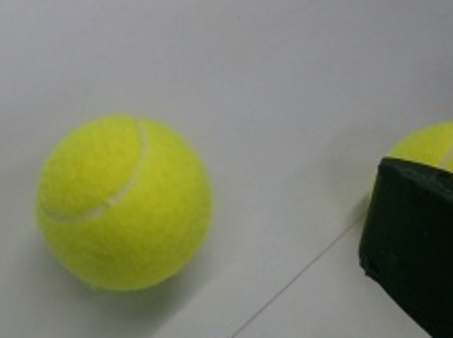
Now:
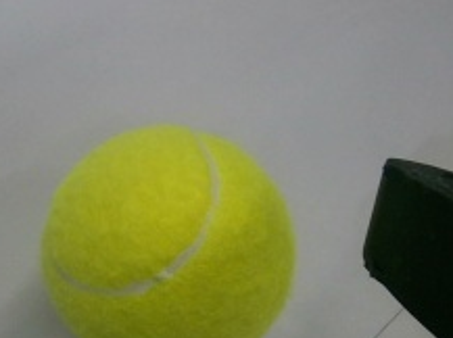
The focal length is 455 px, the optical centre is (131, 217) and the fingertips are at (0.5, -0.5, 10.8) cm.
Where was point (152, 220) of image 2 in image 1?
[102, 168]
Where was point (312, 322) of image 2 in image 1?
[247, 266]
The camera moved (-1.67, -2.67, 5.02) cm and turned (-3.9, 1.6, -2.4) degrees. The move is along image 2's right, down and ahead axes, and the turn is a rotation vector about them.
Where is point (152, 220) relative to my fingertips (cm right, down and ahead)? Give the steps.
Match in image 1: (102, 168)
Lens distortion: small
Without the rotation = (102, 168) rotated by (3.9, -1.6, 2.4) degrees = (92, 135)
Shift in y = 135 - 220 = -85 px
Pixels from centre = 135 - 217 = -82 px
Depth = (focal length * move down - pixels from centre * move ahead) / shift = (455 * (-2.67) - (-82) * 5.02) / (-85) = (-1214.85 - (-411.64)) / (-85) = -803.21 / (-85) = 9.4 cm
Right of the camera = (x - centre x) * depth / focal length = (152 - 131) * 9.4 / 455 = 0.4 cm
Down from the camera = (y - centre y) * depth / focal length = (220 - 217) * 9.4 / 455 = 0.1 cm
From the fingertips = (right, down, depth) - fingertips = (0.4, 0.1, 9.4) - (0.5, -0.5, 10.8) = (-0.1, 0.6, -1.4) cm
If I closed now, would that point be between the fingertips? yes
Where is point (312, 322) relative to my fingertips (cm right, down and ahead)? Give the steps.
Match in image 1: (247, 266)
Lens distortion: small
Without the rotation = (247, 266) rotated by (3.9, -1.6, 2.4) degrees = (232, 239)
Shift in y = 239 - 322 = -83 px
Pixels from centre = 239 - 217 = 22 px
Depth = (focal length * move down - pixels from centre * move ahead) / shift = (455 * (-2.67) - 22 * 5.02) / (-83) = (-1214.85 - 110.44) / (-83) = -1325.29 / (-83) = 16.0 cm
Right of the camera = (x - centre x) * depth / focal length = (312 - 131) * 16.0 / 455 = 6.4 cm
Down from the camera = (y - centre y) * depth / focal length = (322 - 217) * 16.0 / 455 = 3.7 cm
From the fingertips = (right, down, depth) - fingertips = (6.4, 3.7, 16.0) - (0.5, -0.5, 10.8) = (5.9, 4.2, 5.2) cm
If I closed now, would that point be between the fingertips? no
